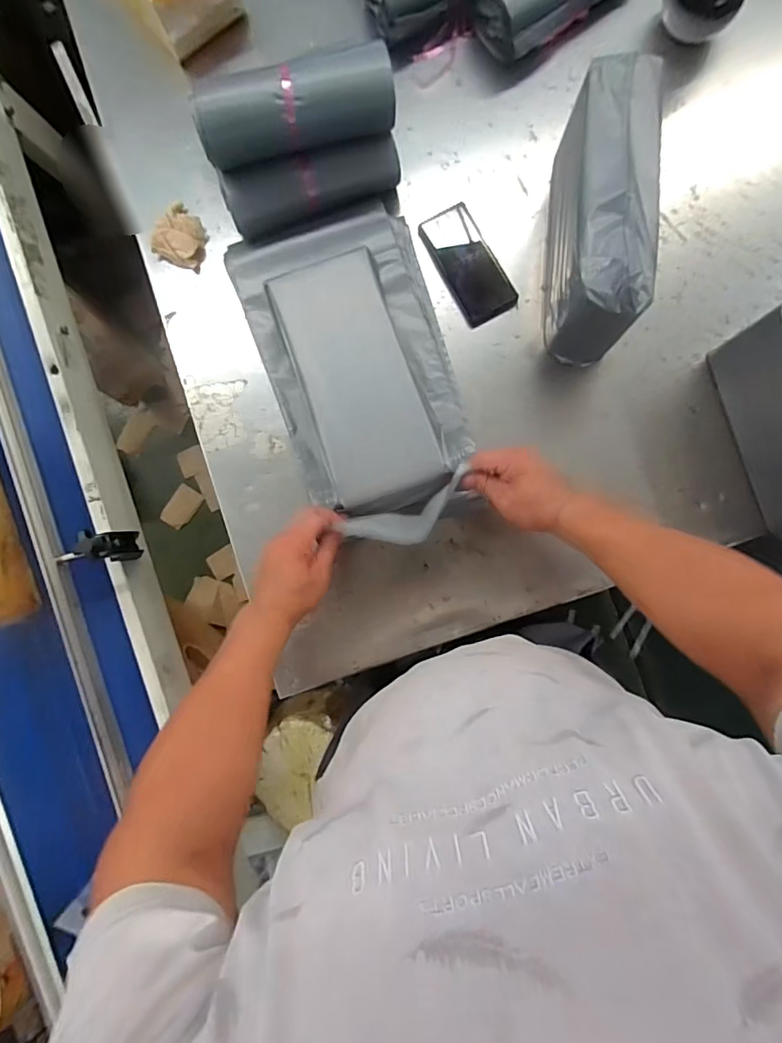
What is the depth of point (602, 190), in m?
0.583
